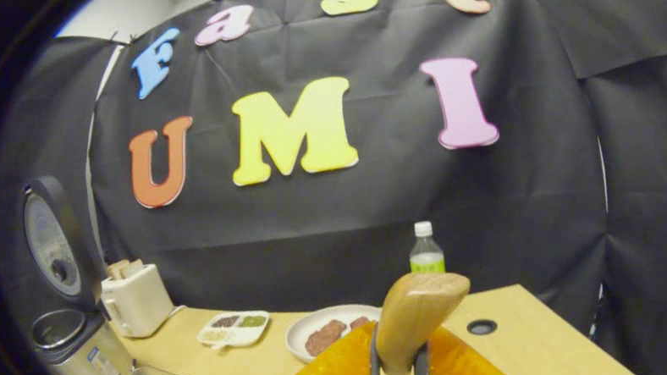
[INFO] estimated 3D distance, pixel (549, 255) to pixel (249, 63): 113.7 centimeters
[INFO] depth reading for pixel (504, 69): 62.7 centimeters
[INFO] pixel (476, 71)/pixel (249, 63) farther from lens: pixel (249, 63)
[INFO] depth of pixel (400, 178): 66.5 centimeters
[INFO] pixel (549, 255) compared to pixel (174, 207), nearer: pixel (549, 255)
